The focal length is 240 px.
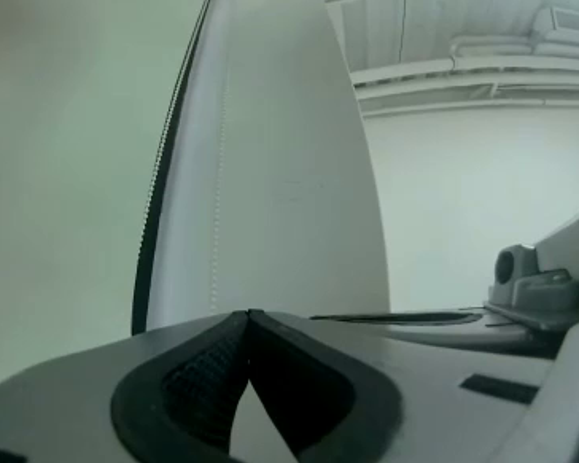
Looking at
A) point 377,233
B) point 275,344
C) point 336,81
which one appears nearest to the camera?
point 275,344

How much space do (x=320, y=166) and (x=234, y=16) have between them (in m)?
0.351

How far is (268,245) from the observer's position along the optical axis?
214 mm

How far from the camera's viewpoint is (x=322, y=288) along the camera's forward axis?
19.6 cm

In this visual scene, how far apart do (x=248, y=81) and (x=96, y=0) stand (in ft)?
0.650

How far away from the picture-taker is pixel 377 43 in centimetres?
147.6

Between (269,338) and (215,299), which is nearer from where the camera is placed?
(269,338)

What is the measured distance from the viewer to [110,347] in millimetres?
64

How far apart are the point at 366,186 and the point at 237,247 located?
0.127 m

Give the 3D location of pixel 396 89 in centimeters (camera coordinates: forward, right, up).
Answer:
(151.7, 80.7, 97.6)

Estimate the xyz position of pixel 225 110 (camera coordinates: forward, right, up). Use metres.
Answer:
(0.264, -0.076, 0.149)

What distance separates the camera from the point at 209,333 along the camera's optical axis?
0.087 metres

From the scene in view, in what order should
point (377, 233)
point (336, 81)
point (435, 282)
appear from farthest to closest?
point (435, 282), point (336, 81), point (377, 233)

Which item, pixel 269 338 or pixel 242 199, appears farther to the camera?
pixel 242 199

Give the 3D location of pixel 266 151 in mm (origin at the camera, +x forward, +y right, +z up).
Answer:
(236, -22, 82)

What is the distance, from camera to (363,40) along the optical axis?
57.09 inches

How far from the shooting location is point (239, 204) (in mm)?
230

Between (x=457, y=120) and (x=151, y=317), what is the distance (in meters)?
2.336

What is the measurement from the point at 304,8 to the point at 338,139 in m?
0.254

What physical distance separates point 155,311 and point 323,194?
0.205 m

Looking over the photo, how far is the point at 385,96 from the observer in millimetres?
1619

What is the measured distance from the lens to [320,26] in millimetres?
262
